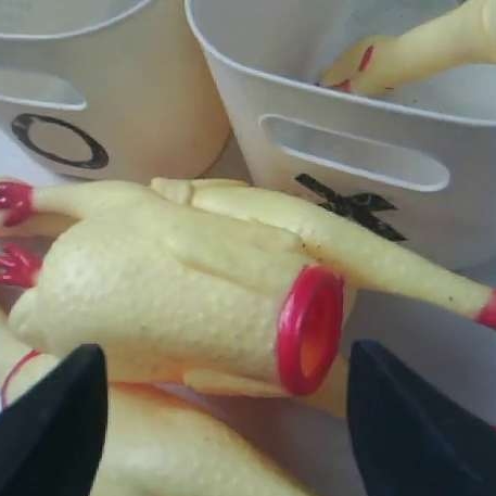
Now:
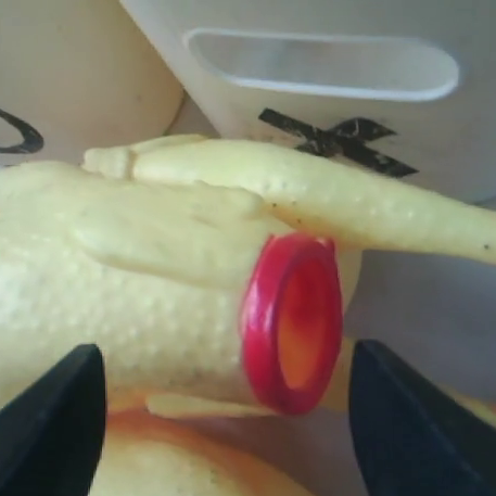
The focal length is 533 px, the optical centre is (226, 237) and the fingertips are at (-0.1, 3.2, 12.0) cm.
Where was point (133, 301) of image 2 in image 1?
[203, 294]
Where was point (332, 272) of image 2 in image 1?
[340, 300]
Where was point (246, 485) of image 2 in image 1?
[253, 445]
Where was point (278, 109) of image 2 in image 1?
[313, 175]
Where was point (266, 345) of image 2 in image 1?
[294, 340]
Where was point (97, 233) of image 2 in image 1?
[184, 243]
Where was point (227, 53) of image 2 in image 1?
[287, 133]
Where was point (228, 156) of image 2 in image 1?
[272, 203]
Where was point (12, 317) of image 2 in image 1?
[112, 292]
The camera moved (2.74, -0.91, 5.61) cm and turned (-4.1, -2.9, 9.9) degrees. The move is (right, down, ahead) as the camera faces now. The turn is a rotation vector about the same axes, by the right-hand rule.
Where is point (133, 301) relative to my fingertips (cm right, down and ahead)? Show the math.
Same point in image 1: (203, 294)
Lens distortion: small
Without the rotation = (203, 294) rotated by (4.1, 2.9, -9.9) degrees = (237, 257)
Disparity in x = 237 - 133 = 104 px
Pixels from centre = 237 - 226 = 11 px
Depth = (focal length * move right - pixels from centre * move ahead) / disparity = (533 * 2.74 - 11 * 5.61) / 104 = (1460.42 - 61.71) / 104 = 1398.71 / 104 = 13.4 cm
Right of the camera = (x - centre x) * depth / focal length = (133 - 226) * 13.4 / 533 = -2.3 cm
Down from the camera = (y - centre y) * depth / focal length = (301 - 237) * 13.4 / 533 = 1.6 cm
From the fingertips = (right, down, depth) - fingertips = (-2.3, 1.6, 13.4) - (-0.1, 3.2, 12.0) = (-2.2, -1.6, 1.4) cm
Between the fingers? no
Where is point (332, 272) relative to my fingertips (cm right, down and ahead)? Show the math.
Same point in image 1: (340, 300)
Lens distortion: small
Without the rotation = (340, 300) rotated by (4.1, 2.9, -9.9) degrees = (374, 239)
Disparity in x = 374 - 332 = 42 px
Pixels from centre = 374 - 226 = 148 px
Depth = (focal length * move right - pixels from centre * move ahead) / disparity = (533 * 2.74 - 148 * 5.61) / 42 = (1460.42 - 830.28) / 42 = 630.14 / 42 = 15.0 cm
Right of the camera = (x - centre x) * depth / focal length = (332 - 226) * 15.0 / 533 = 3.0 cm
Down from the camera = (y - centre y) * depth / focal length = (272 - 237) * 15.0 / 533 = 1.0 cm
From the fingertips = (right, down, depth) - fingertips = (3.0, 1.0, 15.0) - (-0.1, 3.2, 12.0) = (3.1, -2.2, 3.0) cm
Between the fingers? no
